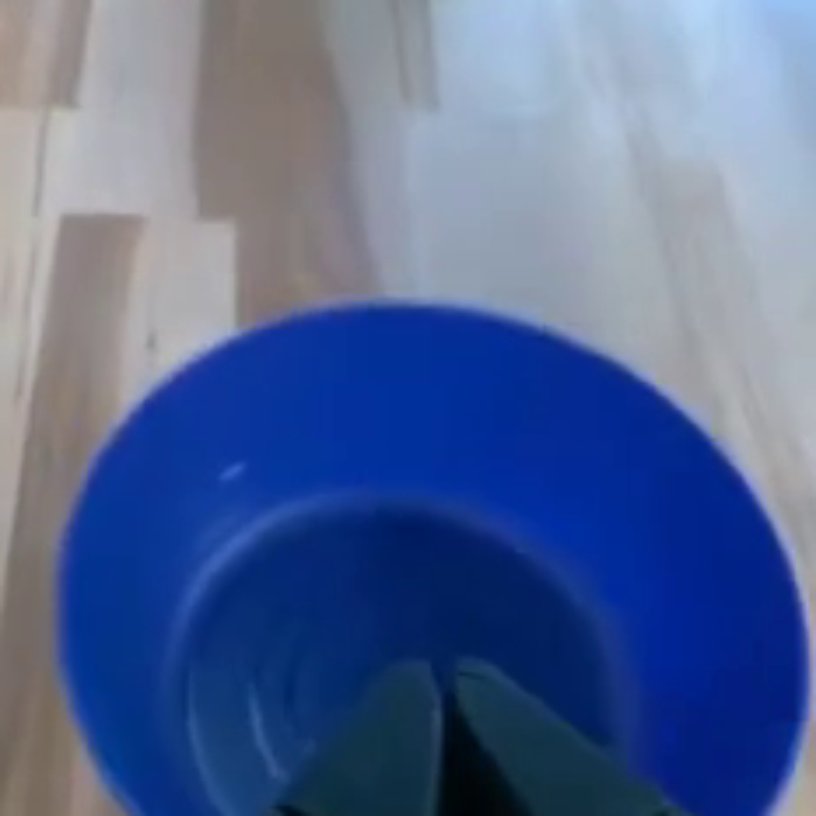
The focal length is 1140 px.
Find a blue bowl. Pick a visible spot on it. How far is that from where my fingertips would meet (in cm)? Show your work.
Where the fingertips would meet: at (448, 710), depth ≈ 10.9 cm
Blue bowl: at (400, 488), depth ≈ 23.5 cm
Forward = object depth - fingertip depth = 23.5 - 10.9 = 12.6 cm
Right of the fingertips ≈ 0.3 cm
Down from the fingertips ≈ -2.4 cm
Total distance = √(forward² + right² + down²) = √(12.6² + 0.3² + (-2.4)²) = 12.8 cm
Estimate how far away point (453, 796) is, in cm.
8.5
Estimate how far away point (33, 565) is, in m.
0.230
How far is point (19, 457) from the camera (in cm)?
24.4
